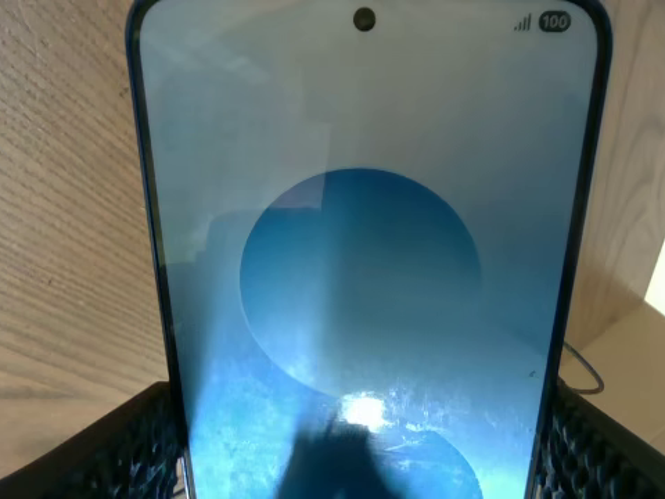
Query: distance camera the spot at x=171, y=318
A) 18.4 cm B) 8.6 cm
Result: B) 8.6 cm
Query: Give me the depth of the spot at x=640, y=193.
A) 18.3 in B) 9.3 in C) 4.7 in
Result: A) 18.3 in
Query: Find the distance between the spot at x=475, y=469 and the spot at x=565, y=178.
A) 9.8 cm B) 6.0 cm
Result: B) 6.0 cm
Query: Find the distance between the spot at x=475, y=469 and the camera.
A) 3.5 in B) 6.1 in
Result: A) 3.5 in
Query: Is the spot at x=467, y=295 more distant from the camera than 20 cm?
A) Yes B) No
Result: B) No
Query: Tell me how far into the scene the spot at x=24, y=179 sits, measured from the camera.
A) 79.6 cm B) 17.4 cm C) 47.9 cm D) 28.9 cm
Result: B) 17.4 cm
